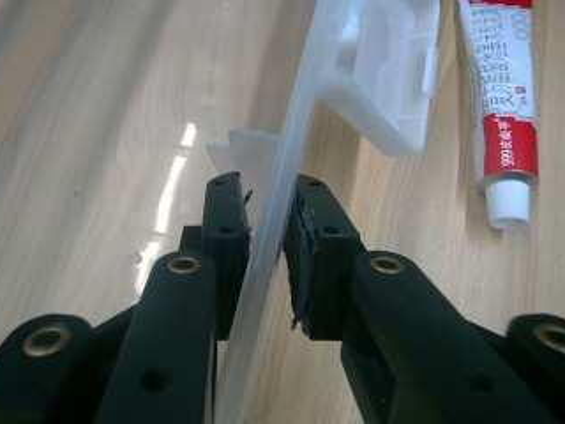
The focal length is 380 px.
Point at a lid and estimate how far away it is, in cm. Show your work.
Pixel: (507, 191)
Opposite edges: (507, 181), (507, 230)
Apparent size = 230 − 181 = 49 px
Real size ≈ 2.0 cm
Distance = focal length × real size / apparent size = 380 × 2.0 / 49 = 15.5 cm
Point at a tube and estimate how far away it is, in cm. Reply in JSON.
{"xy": [497, 20], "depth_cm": 18.4}
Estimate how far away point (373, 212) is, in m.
0.175
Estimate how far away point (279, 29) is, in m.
0.219
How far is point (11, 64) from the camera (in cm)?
24.1
